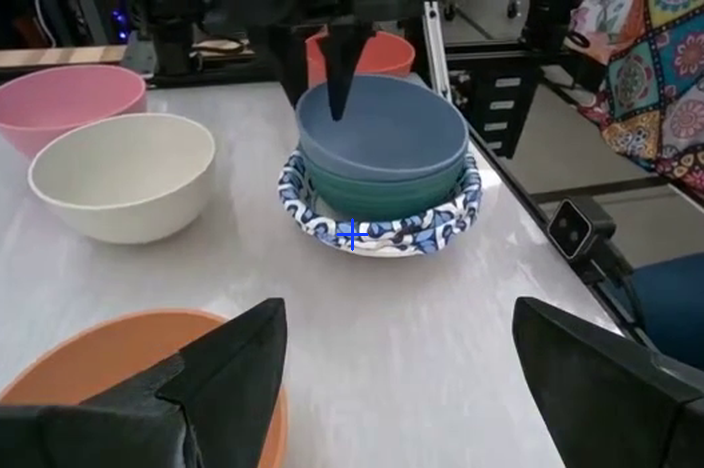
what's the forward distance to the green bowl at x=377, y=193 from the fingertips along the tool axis 9.4 inches
